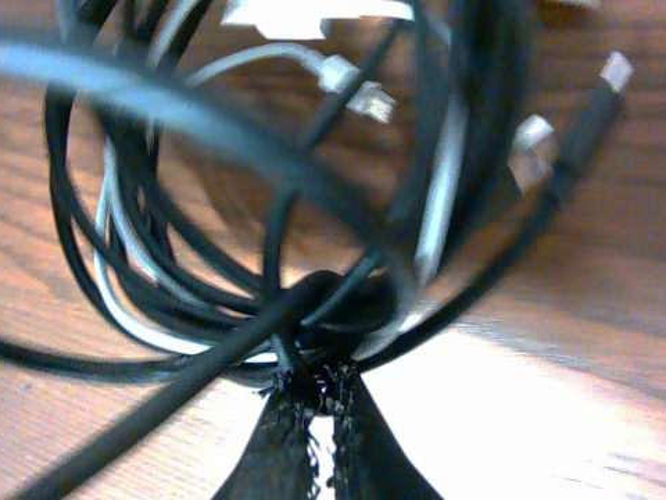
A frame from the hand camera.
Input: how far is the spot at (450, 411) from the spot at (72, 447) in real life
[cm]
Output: ~16.9 centimeters
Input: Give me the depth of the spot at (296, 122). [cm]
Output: About 14.2 centimeters from the camera.
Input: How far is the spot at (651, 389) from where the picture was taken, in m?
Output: 0.113 meters or so.
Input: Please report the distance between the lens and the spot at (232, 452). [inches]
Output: Around 6.4 inches.
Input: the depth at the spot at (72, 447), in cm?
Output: The camera is 19.6 centimeters from the spot at (72, 447).
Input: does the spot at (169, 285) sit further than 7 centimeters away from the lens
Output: Yes.
